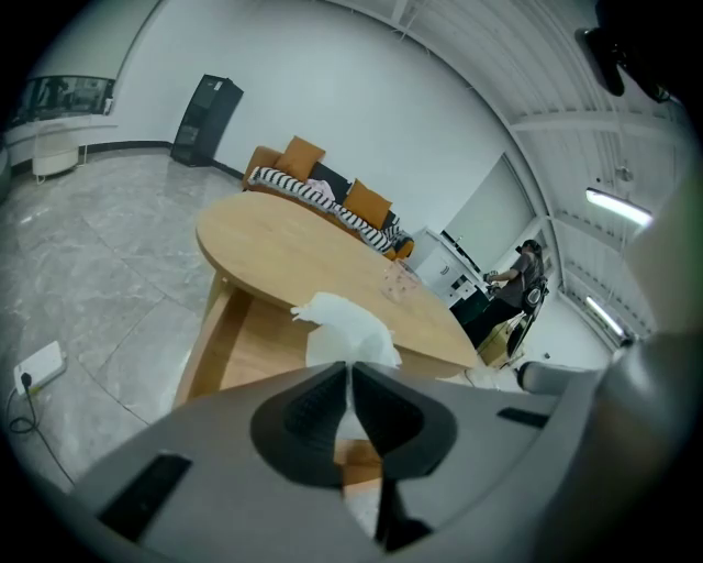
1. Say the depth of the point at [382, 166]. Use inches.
66.5 in
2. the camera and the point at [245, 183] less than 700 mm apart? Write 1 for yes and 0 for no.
0
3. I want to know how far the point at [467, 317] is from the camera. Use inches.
95.6 in
